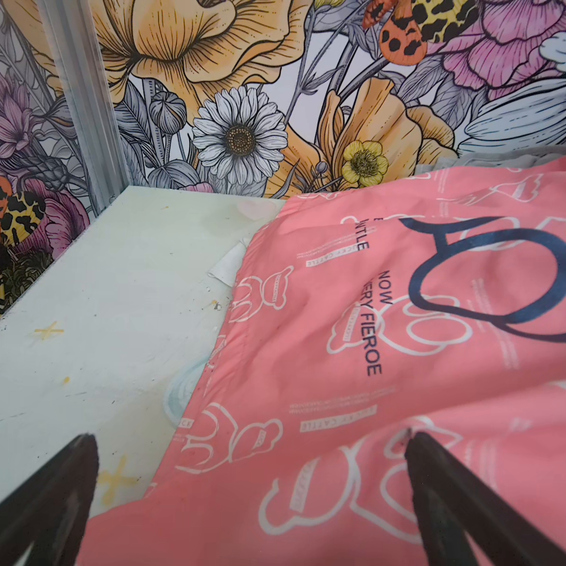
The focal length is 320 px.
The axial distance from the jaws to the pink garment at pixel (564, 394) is 1.0 cm.
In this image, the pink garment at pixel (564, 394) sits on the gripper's right.
